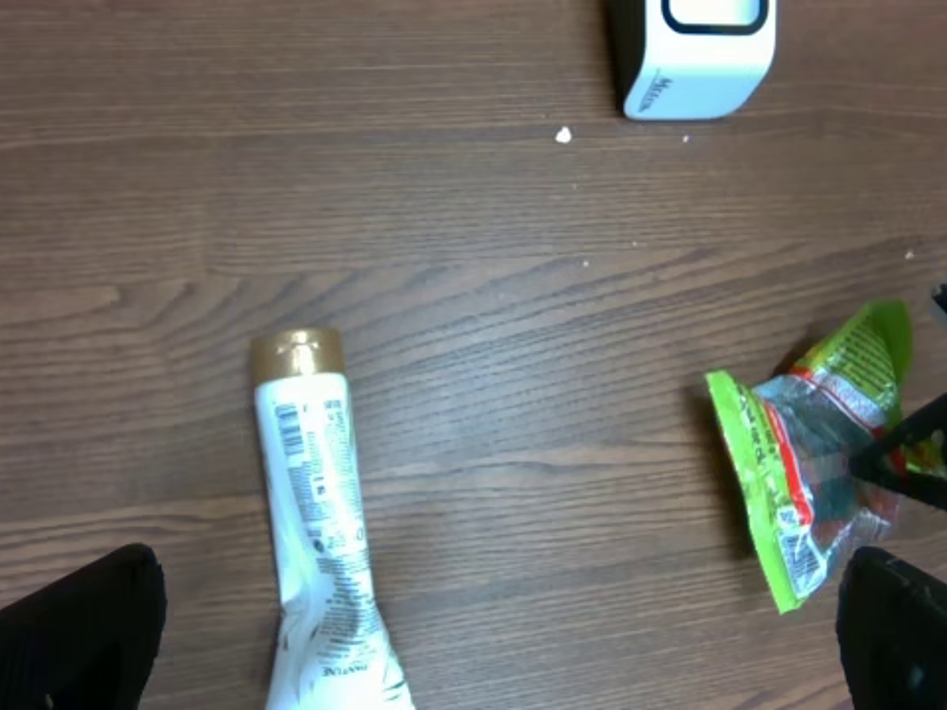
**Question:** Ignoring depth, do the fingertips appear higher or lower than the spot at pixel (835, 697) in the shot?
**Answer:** Higher.

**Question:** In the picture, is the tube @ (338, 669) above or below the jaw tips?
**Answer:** Below.

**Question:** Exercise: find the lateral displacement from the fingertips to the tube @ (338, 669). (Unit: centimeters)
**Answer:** 7.3 cm to the left.

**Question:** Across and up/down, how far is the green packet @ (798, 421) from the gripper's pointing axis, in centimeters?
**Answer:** 18.7 cm to the right; 13.5 cm down.

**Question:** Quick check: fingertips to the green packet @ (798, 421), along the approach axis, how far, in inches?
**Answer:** 10.4 in.

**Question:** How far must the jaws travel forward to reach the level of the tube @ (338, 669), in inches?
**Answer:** 5.4 in.

